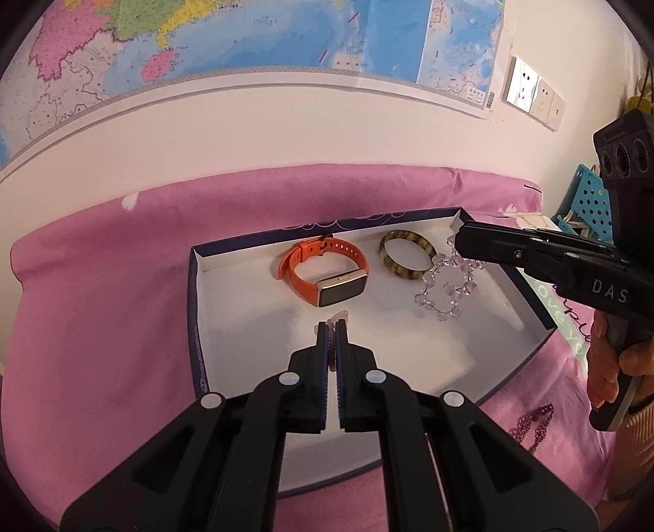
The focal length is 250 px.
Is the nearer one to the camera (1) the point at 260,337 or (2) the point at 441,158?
(1) the point at 260,337

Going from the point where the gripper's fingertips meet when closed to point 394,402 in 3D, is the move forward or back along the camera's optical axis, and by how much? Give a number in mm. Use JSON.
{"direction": "back", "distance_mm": 64}

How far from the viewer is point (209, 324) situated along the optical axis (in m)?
0.17

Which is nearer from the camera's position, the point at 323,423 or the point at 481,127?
the point at 323,423

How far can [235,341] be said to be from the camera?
0.544 feet

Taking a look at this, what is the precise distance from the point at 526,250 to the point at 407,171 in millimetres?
237

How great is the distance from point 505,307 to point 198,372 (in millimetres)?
281

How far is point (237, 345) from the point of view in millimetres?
165

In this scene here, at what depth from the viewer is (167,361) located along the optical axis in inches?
5.81

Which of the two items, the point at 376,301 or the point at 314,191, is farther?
the point at 314,191

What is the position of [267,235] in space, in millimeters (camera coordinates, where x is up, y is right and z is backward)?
(24, -52, -207)

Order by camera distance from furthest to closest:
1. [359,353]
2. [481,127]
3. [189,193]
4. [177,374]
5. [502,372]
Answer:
[481,127], [189,193], [502,372], [177,374], [359,353]

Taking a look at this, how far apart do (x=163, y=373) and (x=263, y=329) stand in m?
0.09

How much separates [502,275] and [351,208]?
19.8 centimetres

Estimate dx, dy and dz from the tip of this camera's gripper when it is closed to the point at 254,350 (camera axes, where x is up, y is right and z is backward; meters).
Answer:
(-0.026, -0.053, -0.033)

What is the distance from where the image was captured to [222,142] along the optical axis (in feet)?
0.73

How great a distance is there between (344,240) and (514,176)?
1.480 feet

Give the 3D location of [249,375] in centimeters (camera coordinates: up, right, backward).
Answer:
(-7.5, -5.4, -15.1)

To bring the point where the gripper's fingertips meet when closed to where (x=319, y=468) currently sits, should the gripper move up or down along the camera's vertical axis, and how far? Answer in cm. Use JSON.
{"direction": "down", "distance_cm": 8.9}

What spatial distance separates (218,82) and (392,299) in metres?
0.26

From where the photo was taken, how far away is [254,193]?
0.831 ft

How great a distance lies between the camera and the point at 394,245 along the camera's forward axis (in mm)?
255

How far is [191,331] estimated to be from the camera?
0.14 meters

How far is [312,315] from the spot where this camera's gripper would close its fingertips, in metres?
0.06

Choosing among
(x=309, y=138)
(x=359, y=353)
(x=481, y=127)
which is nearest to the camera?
(x=359, y=353)

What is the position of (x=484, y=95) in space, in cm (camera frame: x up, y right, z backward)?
(24.7, 22.8, -25.3)

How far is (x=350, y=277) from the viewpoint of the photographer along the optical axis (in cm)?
18.9
